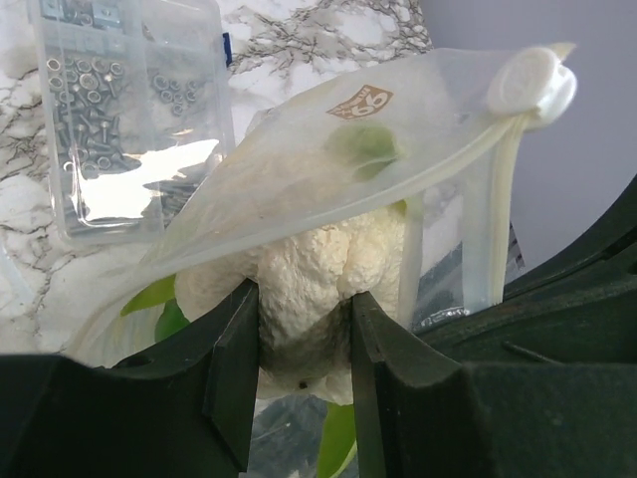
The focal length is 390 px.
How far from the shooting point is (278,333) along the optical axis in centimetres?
12.7

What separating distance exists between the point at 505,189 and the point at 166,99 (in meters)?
0.315

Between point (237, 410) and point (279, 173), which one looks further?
point (279, 173)

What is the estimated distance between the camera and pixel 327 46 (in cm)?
46.0

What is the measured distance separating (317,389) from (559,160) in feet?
1.898

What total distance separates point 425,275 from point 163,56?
31.8 cm

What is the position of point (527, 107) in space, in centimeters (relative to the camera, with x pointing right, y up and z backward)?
(5.1, 3.4, -9.5)

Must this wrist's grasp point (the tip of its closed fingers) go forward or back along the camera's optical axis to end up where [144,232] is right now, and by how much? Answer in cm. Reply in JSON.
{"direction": "forward", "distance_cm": 17.3}

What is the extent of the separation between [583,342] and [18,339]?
1.094 ft

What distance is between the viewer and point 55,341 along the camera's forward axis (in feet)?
0.930

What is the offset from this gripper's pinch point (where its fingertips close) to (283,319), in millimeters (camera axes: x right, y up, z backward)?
(-6, -5, 24)

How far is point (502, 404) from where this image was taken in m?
0.031

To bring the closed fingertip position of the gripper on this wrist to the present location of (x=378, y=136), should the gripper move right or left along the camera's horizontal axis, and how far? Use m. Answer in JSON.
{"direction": "right", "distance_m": 0.025}

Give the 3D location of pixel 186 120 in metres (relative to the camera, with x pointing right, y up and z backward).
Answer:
(-0.122, 0.111, -0.350)

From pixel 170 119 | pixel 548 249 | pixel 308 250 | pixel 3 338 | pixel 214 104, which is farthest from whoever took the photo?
pixel 548 249

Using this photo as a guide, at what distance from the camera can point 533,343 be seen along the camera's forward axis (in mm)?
126

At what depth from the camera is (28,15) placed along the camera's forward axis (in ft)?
0.938

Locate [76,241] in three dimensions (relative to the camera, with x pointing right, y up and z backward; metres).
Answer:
(-0.187, 0.002, -0.295)

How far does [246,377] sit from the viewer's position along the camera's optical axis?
11.0cm

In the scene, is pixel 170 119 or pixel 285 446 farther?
pixel 285 446

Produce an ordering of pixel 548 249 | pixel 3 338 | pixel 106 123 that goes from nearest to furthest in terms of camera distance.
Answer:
pixel 3 338, pixel 106 123, pixel 548 249

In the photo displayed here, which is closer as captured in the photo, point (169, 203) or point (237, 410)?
point (237, 410)

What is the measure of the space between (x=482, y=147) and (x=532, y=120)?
1.3cm

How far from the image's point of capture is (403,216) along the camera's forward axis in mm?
136

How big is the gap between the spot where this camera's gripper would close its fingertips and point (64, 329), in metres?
0.235

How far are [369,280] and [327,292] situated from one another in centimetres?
1.4

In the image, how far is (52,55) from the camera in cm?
29.0
